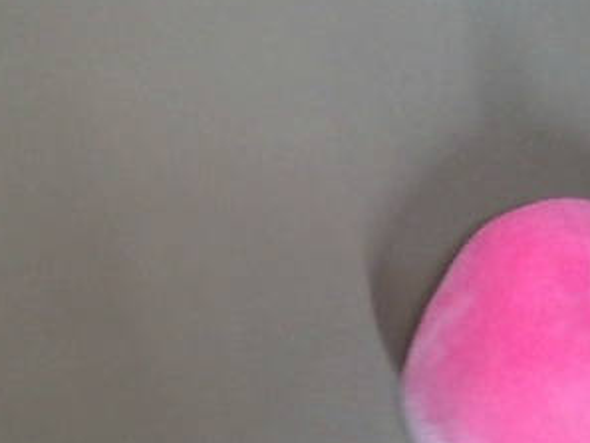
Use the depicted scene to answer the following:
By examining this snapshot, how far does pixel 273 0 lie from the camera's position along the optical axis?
0.423 meters

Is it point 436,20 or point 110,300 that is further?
point 110,300

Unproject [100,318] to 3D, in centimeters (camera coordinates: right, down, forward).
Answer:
(-12.4, 6.2, 47.8)

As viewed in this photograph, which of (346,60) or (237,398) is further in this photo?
(237,398)

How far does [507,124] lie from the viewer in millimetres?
428

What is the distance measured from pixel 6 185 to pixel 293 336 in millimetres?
197

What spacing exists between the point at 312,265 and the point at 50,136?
0.171 meters

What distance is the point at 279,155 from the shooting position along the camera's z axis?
17.42 inches

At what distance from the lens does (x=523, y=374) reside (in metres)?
0.328

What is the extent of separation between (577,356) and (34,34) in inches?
12.95

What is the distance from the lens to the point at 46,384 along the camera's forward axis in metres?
0.493

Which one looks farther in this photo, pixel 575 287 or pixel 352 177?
pixel 352 177

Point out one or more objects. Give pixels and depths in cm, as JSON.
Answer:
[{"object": "pink toy", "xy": [569, 396], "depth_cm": 31.7}]

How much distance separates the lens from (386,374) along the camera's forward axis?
470mm

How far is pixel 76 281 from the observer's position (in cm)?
47.3

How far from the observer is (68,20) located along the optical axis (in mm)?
434

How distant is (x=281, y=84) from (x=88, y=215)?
0.139 meters

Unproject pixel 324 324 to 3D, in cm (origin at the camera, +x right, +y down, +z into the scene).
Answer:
(1.7, 6.3, 46.5)
